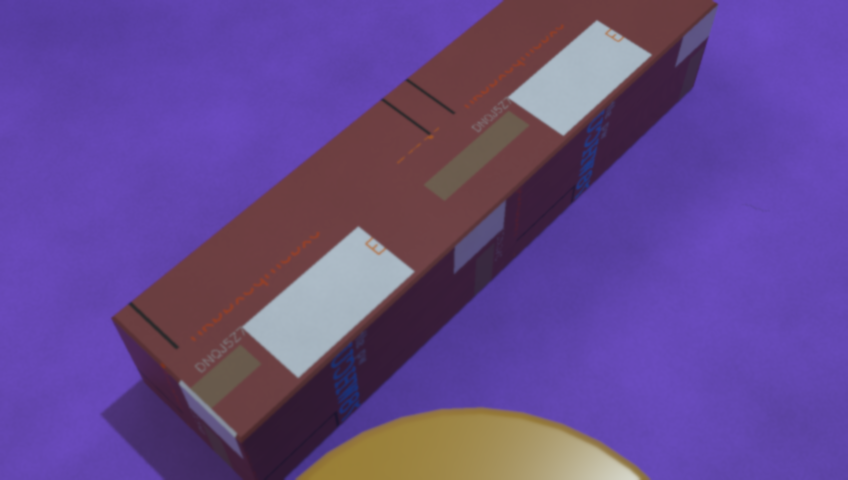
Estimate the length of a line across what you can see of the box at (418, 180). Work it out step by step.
Physical size: about 5.9 cm
Opposite edges: (358, 117), (502, 267)
Apparent size = sqrt((502 - 358)^2 + (267 - 117)^2) = 208 px
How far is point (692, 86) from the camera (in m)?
0.352
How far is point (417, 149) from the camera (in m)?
0.293
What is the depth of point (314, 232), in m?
0.279
